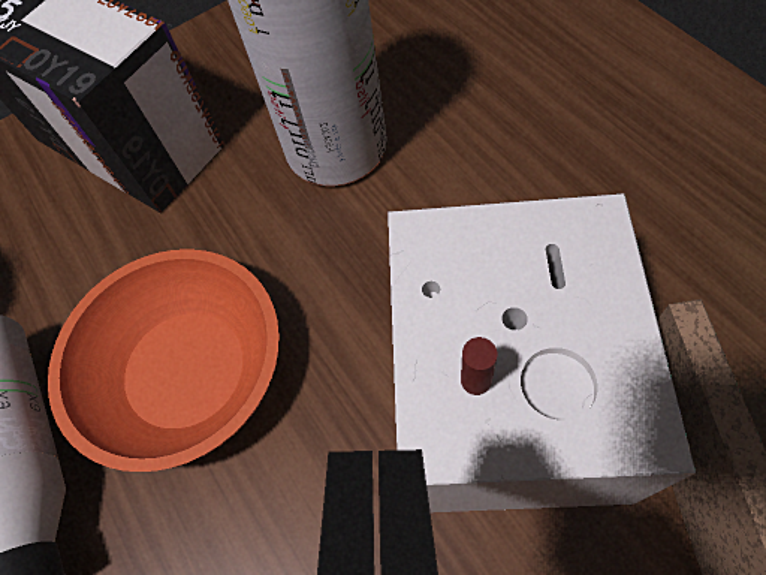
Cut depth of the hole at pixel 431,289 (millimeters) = 8
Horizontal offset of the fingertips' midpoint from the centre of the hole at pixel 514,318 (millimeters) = 73
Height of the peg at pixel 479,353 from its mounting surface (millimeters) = 23
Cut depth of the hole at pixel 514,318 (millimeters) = 16
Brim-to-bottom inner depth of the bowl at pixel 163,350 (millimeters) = 21
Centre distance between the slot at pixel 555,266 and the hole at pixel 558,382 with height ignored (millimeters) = 41
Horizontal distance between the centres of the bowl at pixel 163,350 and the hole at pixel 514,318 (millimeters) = 137
